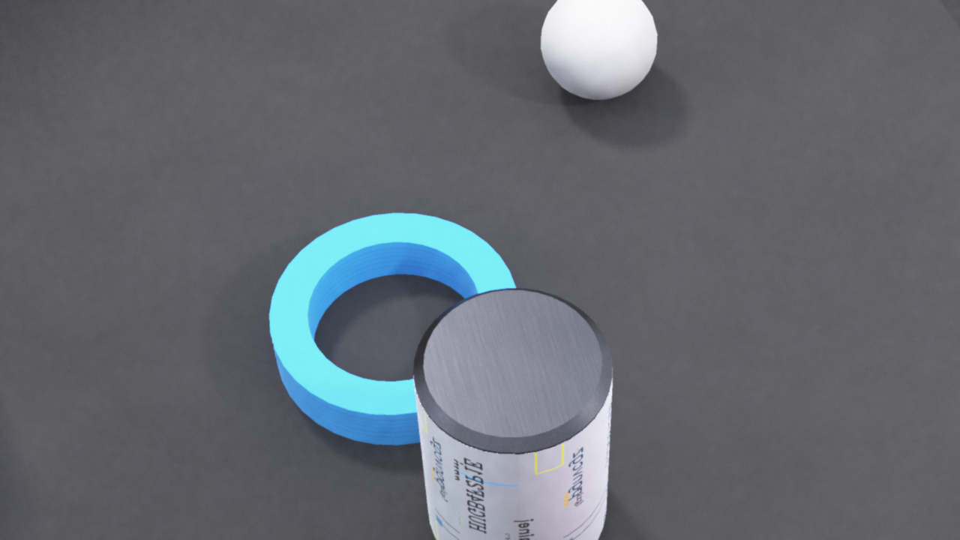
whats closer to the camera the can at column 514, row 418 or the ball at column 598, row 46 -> The can.
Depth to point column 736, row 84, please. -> Roughly 34.9 inches.
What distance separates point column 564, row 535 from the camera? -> Roughly 27.4 inches.
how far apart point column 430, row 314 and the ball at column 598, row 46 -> Roughly 6.0 inches.
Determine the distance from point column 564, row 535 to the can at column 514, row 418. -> Roughly 3.0 inches.
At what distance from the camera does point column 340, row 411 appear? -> Roughly 29.6 inches.
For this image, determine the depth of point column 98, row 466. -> Roughly 30.0 inches.
